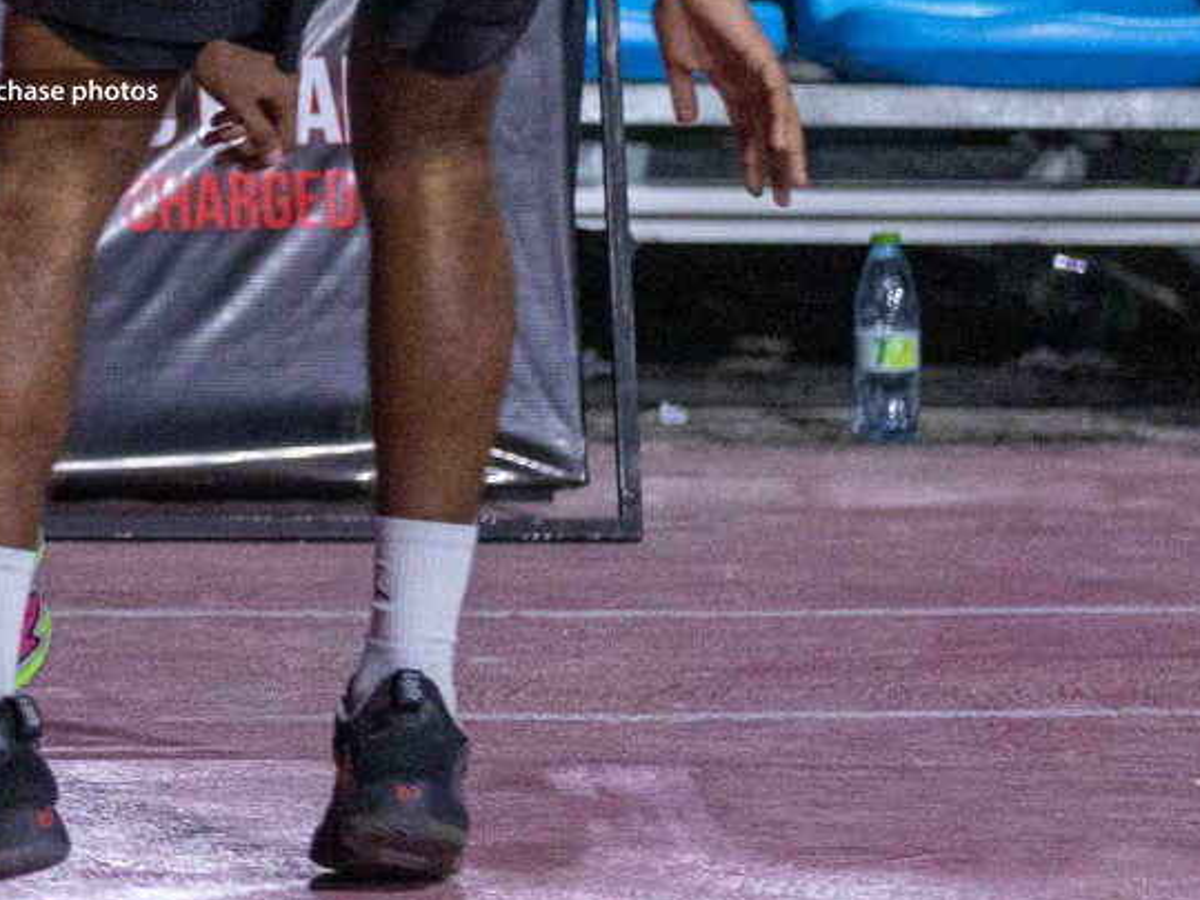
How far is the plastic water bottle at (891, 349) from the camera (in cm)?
1210.9
